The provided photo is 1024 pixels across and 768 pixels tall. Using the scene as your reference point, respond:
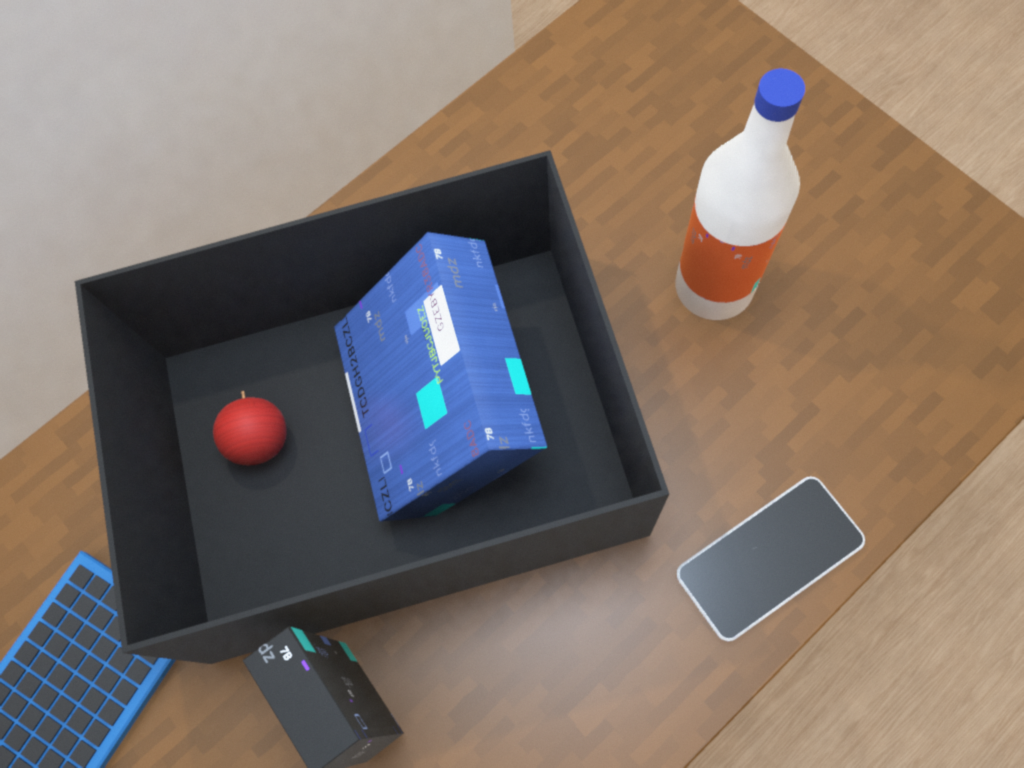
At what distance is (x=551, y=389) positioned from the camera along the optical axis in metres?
0.867

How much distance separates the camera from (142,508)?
0.741m

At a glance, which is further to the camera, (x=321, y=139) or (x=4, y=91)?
(x=321, y=139)

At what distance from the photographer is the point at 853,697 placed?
1.442 meters

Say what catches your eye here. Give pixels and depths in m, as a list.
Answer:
- box (322, 699): 0.622 m
- bottle (742, 205): 0.699 m

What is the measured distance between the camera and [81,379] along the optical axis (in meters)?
1.360

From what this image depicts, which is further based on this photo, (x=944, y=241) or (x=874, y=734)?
(x=874, y=734)

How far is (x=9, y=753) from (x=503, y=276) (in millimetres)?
601

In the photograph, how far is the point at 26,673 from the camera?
79.5 centimetres

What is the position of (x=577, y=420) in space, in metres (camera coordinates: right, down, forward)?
(0.061, 0.034, 0.856)

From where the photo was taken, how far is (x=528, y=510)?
0.831 meters

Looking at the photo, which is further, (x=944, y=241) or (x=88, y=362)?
(x=944, y=241)

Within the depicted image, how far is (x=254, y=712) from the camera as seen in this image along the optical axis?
0.790 meters

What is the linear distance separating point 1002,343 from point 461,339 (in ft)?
1.690

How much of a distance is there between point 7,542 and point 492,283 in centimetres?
51.1

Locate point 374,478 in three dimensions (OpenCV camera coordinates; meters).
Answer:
(-0.119, 0.082, 0.802)

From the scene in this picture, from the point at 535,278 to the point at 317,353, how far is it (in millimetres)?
224

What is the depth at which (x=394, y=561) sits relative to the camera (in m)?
0.822
